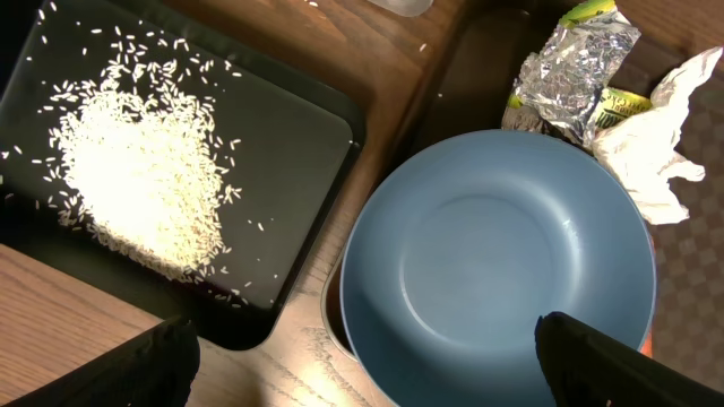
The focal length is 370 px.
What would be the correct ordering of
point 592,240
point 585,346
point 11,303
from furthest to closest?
point 11,303, point 592,240, point 585,346

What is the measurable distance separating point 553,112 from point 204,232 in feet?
0.868

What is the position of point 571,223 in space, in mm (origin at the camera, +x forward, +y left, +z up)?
(265, -150, -13)

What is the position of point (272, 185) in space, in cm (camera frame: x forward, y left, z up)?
(27.4, 6.9, 1.4)

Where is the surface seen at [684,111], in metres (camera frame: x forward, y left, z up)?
(0.246, -0.217, 0.064)

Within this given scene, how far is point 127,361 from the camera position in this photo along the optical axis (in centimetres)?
6.9

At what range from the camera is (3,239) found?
0.828ft

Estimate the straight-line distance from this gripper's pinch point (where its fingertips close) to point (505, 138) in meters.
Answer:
0.179

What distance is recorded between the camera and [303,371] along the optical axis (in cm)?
28.9

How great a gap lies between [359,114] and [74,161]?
21.6cm

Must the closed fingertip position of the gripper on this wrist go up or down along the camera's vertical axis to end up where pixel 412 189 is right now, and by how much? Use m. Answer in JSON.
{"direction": "up", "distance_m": 0.044}

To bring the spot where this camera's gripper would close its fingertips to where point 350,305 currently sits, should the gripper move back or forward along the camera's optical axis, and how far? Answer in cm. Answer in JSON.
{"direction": "forward", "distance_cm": 14.5}

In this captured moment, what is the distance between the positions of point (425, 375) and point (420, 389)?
0.014 metres

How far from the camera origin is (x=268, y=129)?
0.889 feet

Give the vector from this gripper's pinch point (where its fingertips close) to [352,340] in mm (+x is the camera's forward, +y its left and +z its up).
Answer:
(139, 7, -53)

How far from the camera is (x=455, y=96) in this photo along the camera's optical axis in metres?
0.272

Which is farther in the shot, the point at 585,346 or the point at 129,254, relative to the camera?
the point at 129,254

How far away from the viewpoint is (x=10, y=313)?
0.931 feet

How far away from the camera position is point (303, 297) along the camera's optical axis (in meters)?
0.284

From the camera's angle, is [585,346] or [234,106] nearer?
[585,346]

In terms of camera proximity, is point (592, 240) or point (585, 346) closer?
point (585, 346)

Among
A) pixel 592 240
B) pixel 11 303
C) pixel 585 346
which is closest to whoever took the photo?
pixel 585 346

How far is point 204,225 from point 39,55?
17.2cm

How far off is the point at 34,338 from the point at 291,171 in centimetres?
24.3

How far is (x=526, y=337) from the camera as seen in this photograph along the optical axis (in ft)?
0.923

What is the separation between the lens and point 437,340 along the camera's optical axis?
28.2 cm

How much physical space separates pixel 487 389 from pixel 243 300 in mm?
194
